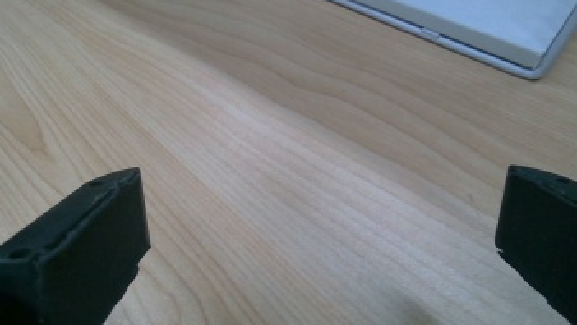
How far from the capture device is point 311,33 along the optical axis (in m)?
0.207

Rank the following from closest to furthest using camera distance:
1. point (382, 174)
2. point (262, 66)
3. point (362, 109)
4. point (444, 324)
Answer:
point (444, 324), point (382, 174), point (362, 109), point (262, 66)

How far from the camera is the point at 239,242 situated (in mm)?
133

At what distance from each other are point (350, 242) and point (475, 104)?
9.7cm

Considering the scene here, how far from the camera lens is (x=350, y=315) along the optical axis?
117mm

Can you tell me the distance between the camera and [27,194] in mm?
148

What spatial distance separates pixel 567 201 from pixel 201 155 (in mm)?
128

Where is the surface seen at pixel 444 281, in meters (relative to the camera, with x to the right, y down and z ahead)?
(0.053, 0.041, 0.123)

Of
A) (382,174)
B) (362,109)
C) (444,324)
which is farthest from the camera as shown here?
(362,109)

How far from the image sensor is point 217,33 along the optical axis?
0.686ft

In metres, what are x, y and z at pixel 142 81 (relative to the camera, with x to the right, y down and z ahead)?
(-0.077, -0.043, 0.187)

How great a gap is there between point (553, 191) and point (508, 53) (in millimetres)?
135

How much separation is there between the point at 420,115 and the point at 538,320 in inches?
3.61

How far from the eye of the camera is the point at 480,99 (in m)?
0.173

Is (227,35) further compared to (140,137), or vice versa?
(227,35)

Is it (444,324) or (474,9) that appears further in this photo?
(474,9)

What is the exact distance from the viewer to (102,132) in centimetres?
16.6

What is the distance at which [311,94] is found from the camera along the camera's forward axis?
0.177m

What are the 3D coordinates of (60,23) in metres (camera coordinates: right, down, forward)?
(-0.144, -0.088, 0.221)

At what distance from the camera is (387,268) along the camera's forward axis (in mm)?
126

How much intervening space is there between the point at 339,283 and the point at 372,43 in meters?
0.136

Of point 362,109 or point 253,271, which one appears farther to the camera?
point 362,109

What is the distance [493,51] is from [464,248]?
0.366 feet
